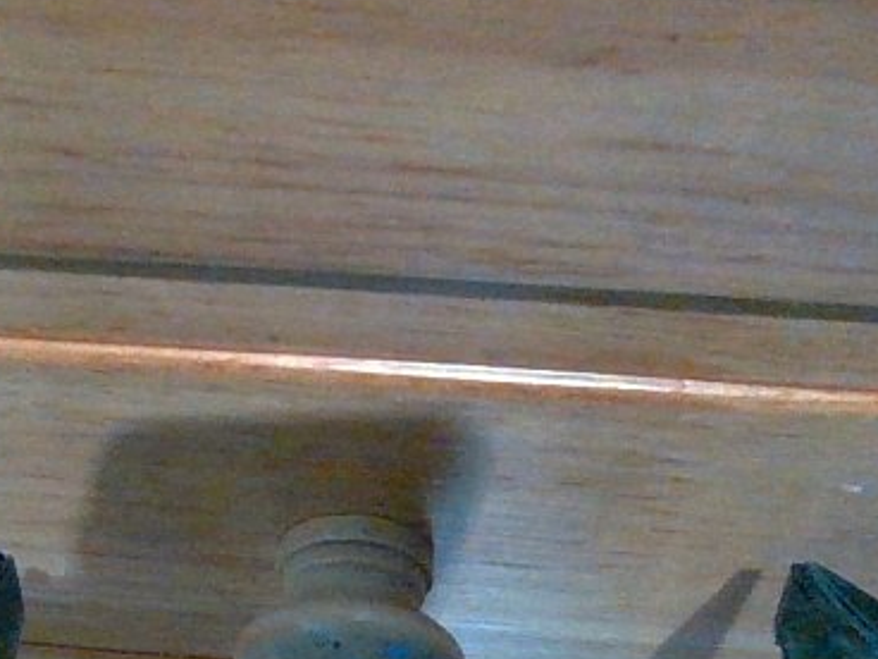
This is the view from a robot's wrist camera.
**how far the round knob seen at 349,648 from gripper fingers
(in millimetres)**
9 millimetres

